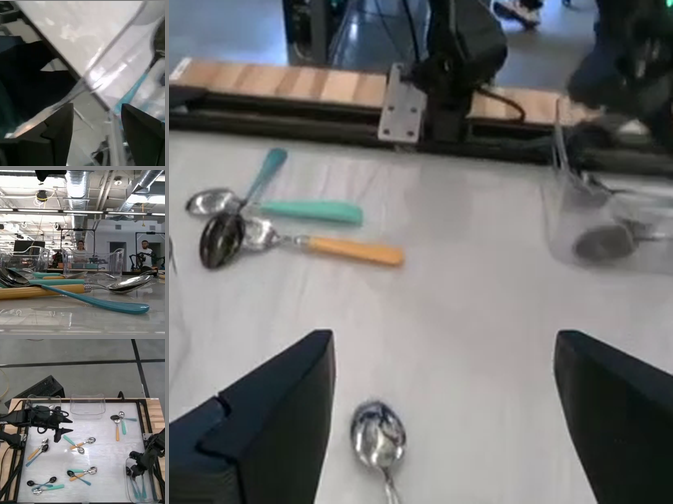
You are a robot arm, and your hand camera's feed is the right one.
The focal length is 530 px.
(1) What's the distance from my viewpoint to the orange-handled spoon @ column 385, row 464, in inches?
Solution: Its depth is about 15.7 in.
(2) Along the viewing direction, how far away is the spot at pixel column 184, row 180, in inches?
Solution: It's 23.9 in away.
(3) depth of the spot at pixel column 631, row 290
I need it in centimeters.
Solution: Around 54.6 cm.
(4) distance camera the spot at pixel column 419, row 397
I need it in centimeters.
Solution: 44.2 cm or so.
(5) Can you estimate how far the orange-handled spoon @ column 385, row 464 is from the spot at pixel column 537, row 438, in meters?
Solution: ~0.126 m
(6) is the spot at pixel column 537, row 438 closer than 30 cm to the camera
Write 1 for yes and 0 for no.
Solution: 0
